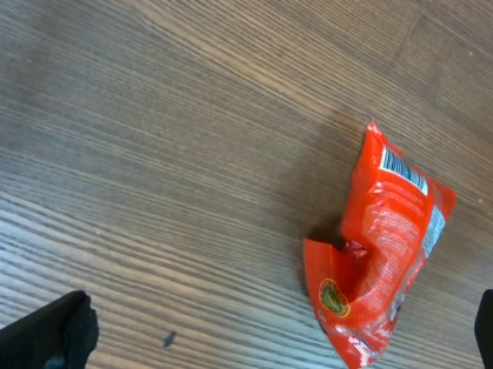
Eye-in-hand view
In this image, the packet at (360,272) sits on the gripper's right.
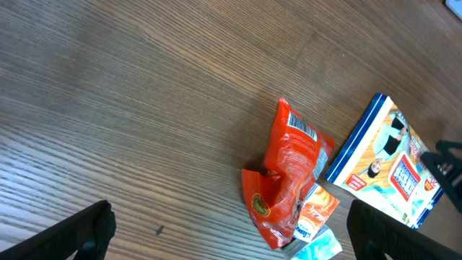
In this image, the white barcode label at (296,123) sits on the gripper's right.
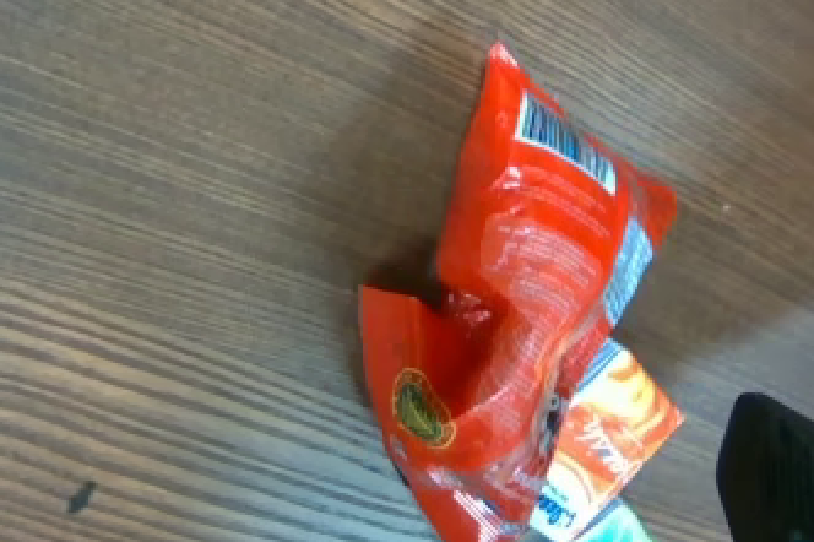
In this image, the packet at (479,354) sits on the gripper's right.
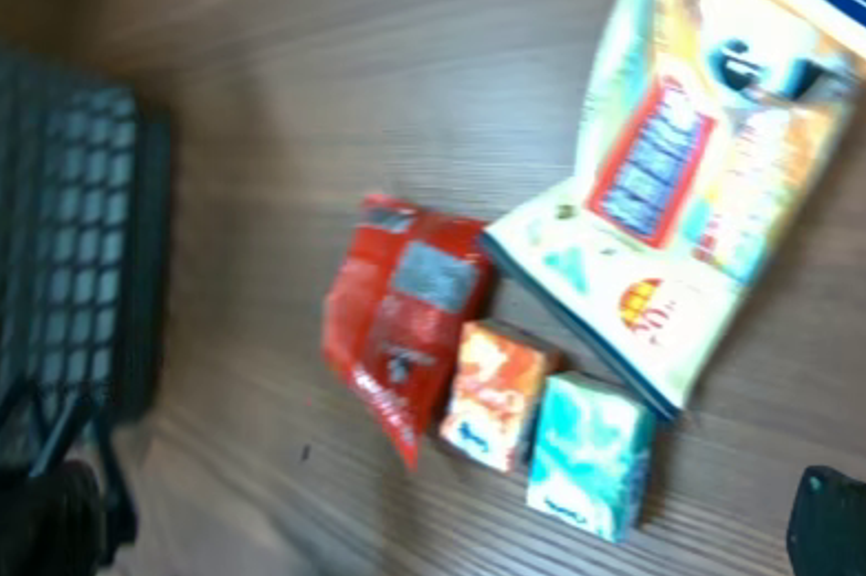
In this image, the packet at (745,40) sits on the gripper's right.
